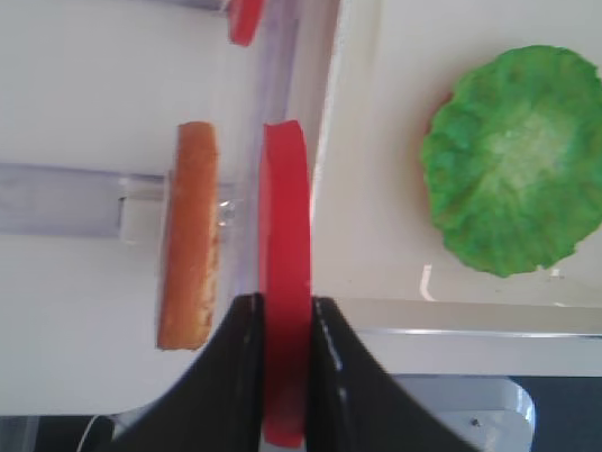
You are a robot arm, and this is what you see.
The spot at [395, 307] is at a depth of 0.32m.
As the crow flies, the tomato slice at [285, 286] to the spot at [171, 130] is 0.19m.
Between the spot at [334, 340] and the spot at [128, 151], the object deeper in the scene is the spot at [128, 151].
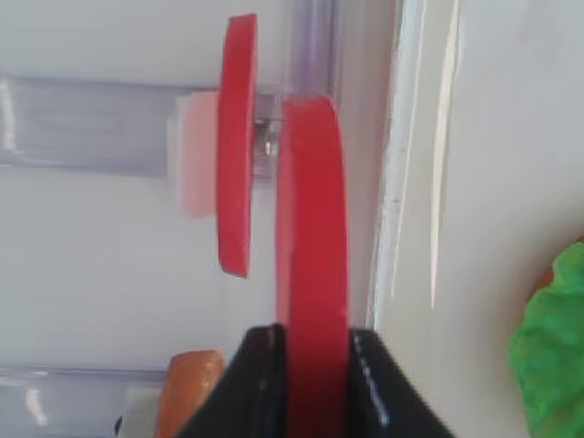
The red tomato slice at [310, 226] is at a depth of 0.10m.
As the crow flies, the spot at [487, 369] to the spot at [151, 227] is 0.15m.
